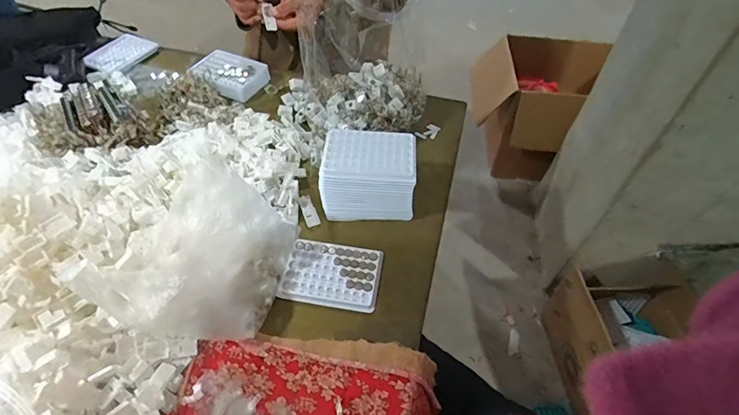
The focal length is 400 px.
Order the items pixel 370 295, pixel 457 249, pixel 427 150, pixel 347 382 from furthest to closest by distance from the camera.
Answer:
pixel 457 249 → pixel 427 150 → pixel 370 295 → pixel 347 382

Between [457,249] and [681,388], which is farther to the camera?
[457,249]

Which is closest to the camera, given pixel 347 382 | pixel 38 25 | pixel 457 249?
pixel 347 382

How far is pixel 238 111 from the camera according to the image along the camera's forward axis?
2.484 feet

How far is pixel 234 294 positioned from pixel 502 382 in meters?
1.061

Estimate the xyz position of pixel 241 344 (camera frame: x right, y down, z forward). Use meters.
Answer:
(-0.151, 0.162, 0.477)

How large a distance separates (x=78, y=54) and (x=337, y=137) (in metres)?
0.643

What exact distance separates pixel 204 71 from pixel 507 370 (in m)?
1.184

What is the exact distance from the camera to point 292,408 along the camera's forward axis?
44.1 centimetres

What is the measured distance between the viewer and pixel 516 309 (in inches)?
54.49

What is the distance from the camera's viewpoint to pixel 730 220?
1.111m

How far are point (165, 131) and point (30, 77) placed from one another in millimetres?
298

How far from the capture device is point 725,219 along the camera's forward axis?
111.2 cm

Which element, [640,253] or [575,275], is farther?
[640,253]

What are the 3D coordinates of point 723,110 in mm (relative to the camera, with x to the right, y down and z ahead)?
(768, -210, 878)

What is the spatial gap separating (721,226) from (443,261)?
2.675ft

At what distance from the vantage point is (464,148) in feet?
5.714

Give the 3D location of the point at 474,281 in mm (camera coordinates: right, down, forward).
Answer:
(379, 268, 1466)

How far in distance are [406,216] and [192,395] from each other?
35.8cm

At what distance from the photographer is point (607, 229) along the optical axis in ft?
4.105

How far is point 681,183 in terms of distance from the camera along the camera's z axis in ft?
3.462

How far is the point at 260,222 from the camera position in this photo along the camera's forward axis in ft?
1.793
